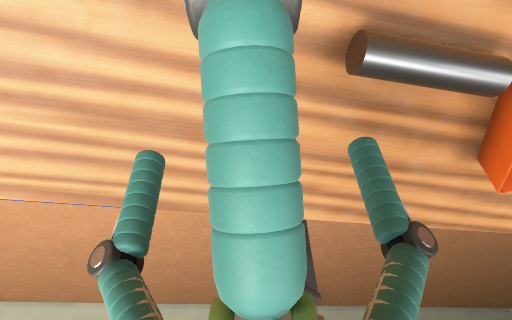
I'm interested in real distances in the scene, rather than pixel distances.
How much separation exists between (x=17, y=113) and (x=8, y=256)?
2.927 meters

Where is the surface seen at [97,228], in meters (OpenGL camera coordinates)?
(-1.130, -0.488, -2.289)

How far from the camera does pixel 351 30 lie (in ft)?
0.974

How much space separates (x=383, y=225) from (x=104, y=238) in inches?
103.96

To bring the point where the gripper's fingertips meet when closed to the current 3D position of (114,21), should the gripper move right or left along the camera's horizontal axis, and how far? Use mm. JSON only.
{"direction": "left", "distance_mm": 122}

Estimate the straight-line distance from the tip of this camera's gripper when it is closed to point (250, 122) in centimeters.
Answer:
9.2

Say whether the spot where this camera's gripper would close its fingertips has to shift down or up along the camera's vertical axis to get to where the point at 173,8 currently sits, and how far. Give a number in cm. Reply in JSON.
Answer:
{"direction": "up", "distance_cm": 10.6}

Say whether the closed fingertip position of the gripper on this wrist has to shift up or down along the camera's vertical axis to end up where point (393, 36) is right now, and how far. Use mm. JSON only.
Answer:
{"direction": "up", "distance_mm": 85}

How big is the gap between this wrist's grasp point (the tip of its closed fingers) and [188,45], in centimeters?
20.0

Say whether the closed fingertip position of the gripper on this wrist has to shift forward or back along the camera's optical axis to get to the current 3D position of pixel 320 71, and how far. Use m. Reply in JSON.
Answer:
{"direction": "forward", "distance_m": 0.200}

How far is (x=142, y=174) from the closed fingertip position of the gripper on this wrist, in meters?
0.056

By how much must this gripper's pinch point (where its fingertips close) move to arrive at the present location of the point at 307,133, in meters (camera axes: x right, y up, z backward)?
(0.066, 0.010, -0.270)

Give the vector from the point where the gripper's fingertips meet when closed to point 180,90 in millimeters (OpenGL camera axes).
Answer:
(-79, 51, -210)

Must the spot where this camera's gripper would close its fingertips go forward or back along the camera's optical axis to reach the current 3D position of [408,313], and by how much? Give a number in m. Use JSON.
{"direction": "back", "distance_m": 0.037}

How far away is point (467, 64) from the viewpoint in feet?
0.946

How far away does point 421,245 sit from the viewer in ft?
0.373

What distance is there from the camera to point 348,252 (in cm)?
282.4

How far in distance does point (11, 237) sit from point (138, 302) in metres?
2.878

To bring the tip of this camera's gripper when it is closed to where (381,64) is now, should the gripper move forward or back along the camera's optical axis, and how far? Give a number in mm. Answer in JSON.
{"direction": "forward", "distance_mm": 146}

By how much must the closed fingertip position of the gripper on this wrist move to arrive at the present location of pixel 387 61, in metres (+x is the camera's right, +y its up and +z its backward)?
(0.114, 0.062, -0.145)
